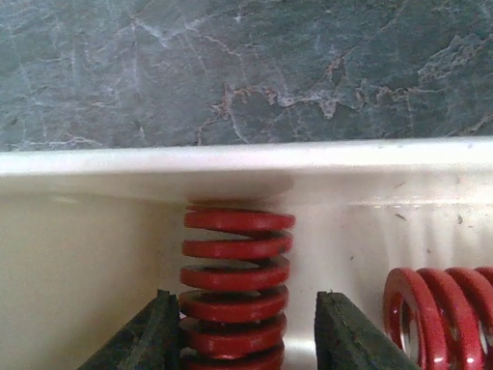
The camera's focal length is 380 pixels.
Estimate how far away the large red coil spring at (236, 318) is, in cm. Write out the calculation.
True span ≈ 2.5 cm
Edge pixels: (185, 315), (285, 321)
Apparent span = √((285 - 185)² + (321 - 315)²) = 100 px
Depth = focal length × true span / apparent span = 380 × 2.5 / 100 = 9.5 cm
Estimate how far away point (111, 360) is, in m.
0.061
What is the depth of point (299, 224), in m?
0.115
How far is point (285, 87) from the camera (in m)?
0.120
